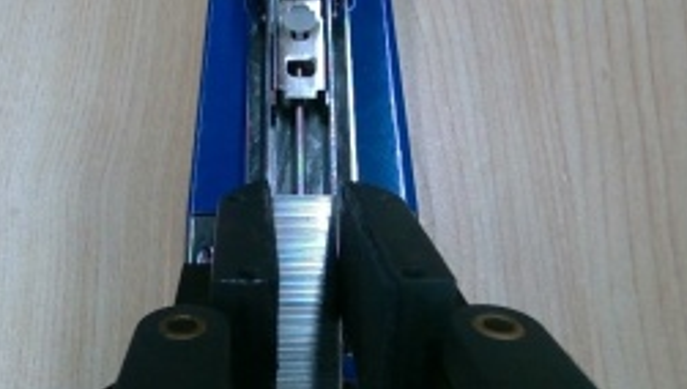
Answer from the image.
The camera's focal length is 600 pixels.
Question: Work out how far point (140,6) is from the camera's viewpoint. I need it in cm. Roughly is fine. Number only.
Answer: 17

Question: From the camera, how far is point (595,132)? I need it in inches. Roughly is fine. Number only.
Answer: 7

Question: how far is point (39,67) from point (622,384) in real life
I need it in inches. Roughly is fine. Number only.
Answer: 7

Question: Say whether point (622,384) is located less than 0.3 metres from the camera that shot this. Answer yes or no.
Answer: yes

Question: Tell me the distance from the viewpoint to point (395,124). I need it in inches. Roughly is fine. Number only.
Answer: 6

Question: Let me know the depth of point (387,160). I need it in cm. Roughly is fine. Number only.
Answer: 15

